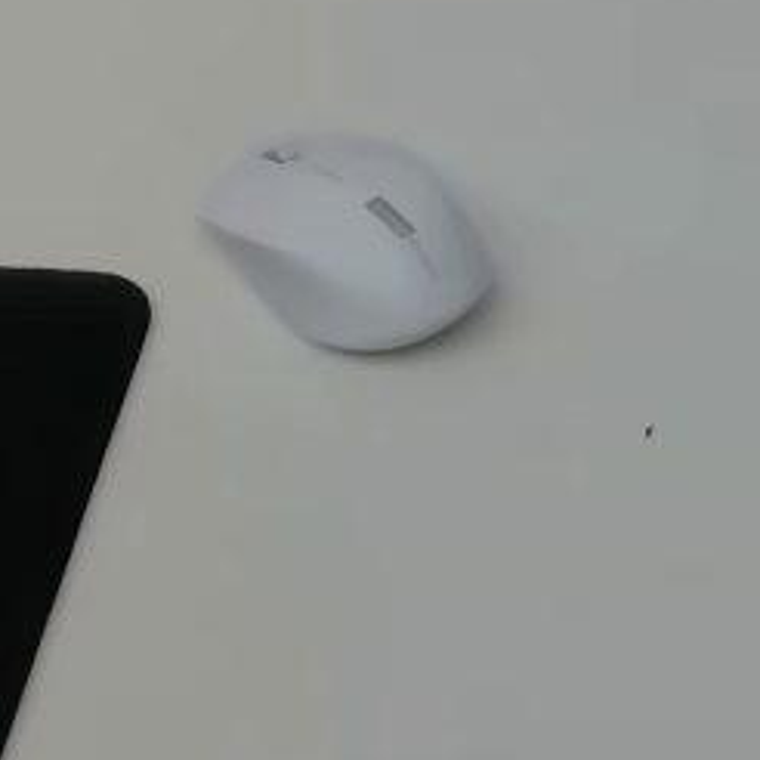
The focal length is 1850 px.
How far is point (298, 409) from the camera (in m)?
0.507
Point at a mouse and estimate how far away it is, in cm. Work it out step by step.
Location: (347, 233)
Endpoints: (268, 302), (434, 174)
Size in pixels = sqrt((434 - 268)^2 + (302 - 174)^2) = 210 px
Real size ≈ 5.9 cm
Distance = focal length * real size / size in pixels = 1850 * 5.9 / 210 = 52.0 cm
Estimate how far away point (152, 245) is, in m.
0.555
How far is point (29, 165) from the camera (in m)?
0.582
